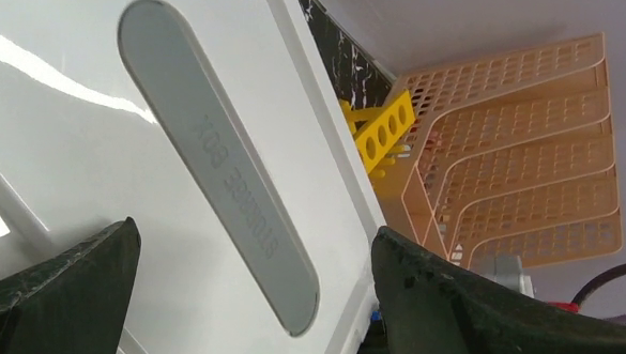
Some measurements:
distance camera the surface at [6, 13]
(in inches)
It's about 4.6 in away.

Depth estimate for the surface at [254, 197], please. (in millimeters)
I'd estimate 207 mm.

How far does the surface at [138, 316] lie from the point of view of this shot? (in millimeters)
147 mm or so.

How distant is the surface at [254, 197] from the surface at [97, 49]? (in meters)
Around 0.093 m, point to point.

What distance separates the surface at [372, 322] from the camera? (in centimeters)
Somewhere near 30.4 cm.

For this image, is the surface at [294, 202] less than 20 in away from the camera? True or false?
true

